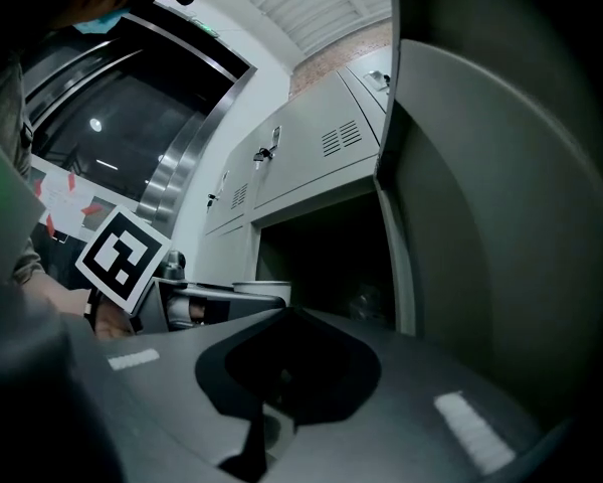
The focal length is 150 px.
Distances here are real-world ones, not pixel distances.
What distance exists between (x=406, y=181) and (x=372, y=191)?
0.071m

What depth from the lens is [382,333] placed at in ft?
0.218

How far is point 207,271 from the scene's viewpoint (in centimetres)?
37.9

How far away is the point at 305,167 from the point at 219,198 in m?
0.379

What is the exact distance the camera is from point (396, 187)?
0.144 m

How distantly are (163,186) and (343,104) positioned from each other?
804 mm

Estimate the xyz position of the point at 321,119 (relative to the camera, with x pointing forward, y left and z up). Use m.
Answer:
(0.264, -0.043, 0.256)

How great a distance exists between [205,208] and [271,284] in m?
0.552

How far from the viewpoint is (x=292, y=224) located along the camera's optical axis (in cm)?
30.5

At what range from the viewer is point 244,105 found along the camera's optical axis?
0.803 m

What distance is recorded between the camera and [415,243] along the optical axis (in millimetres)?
115

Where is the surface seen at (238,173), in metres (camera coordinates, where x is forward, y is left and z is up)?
(0.441, 0.203, 0.219)

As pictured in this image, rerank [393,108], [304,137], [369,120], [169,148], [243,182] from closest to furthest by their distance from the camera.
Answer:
[393,108] → [369,120] → [304,137] → [243,182] → [169,148]

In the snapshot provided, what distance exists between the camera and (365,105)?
20.3 centimetres

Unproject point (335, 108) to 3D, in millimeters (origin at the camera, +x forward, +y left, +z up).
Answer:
(248, -72, 275)

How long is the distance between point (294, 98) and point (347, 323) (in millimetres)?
606

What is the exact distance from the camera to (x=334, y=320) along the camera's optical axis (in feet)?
0.279

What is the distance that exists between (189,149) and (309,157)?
590 mm

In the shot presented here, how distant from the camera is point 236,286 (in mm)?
161

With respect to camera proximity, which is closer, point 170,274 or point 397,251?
point 170,274

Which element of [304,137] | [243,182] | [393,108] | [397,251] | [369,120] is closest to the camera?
[393,108]

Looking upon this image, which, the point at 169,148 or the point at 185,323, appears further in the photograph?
the point at 169,148

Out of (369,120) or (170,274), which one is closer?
(170,274)
